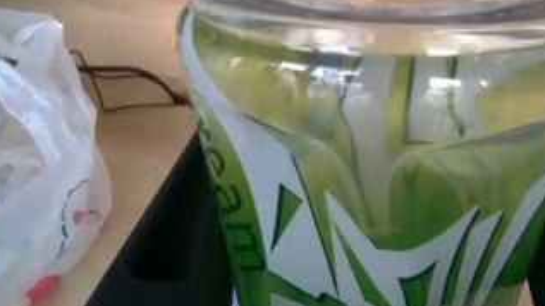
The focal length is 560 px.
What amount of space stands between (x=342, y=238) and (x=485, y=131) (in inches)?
0.97

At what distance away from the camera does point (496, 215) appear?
0.260ft

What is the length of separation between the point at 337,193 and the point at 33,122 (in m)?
0.39

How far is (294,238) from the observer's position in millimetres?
82

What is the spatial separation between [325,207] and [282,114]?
0.01 m

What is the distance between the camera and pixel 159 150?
1.670 feet

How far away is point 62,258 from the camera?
0.36 m

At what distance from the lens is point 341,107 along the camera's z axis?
0.07 metres

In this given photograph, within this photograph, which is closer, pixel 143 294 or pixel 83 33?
pixel 143 294

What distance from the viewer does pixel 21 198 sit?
1.204 feet

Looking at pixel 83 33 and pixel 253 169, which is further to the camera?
pixel 83 33

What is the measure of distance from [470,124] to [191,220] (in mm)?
46

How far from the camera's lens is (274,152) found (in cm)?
7.7

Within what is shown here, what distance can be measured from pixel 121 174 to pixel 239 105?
419 mm

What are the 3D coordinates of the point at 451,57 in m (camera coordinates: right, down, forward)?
(0.023, -0.012, 0.070)

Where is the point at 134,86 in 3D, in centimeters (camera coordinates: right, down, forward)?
(-14.5, -7.1, 61.8)

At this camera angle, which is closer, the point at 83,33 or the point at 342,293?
the point at 342,293

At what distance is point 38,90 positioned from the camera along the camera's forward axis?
0.42m

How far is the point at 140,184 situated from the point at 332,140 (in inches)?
16.07

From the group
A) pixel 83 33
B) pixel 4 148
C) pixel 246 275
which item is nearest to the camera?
pixel 246 275

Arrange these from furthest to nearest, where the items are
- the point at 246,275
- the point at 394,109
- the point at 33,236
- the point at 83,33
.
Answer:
the point at 83,33
the point at 33,236
the point at 246,275
the point at 394,109

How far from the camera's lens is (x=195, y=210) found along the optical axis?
0.09m

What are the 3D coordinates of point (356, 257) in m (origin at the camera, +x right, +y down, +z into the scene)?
(0.012, 0.015, 0.080)
